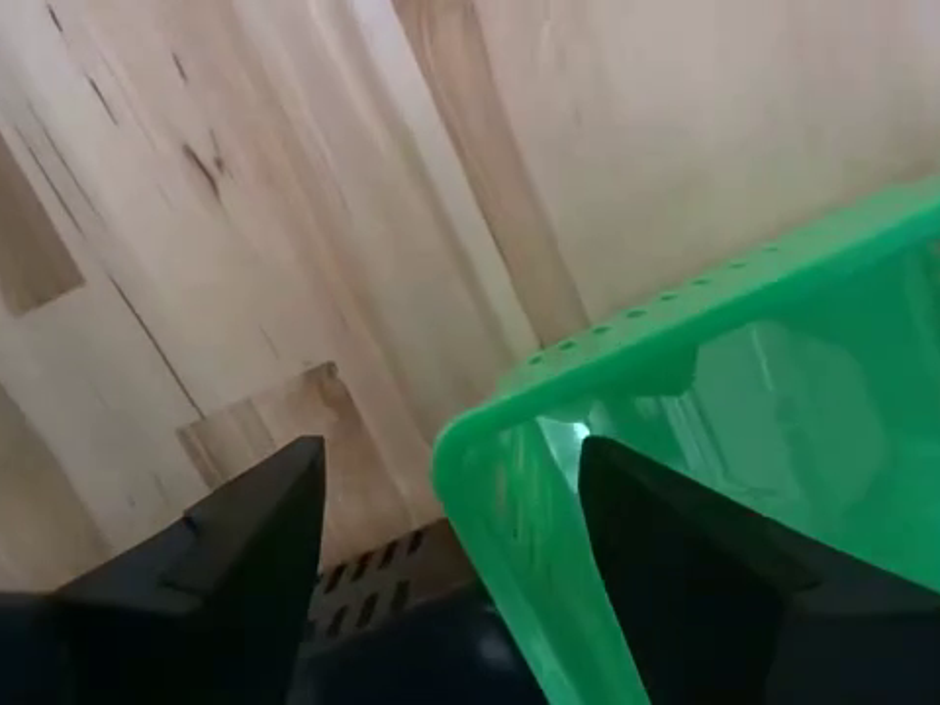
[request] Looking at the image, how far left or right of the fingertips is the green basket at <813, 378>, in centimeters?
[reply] Right: 8 cm
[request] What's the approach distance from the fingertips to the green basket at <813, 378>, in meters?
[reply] 0.04 m
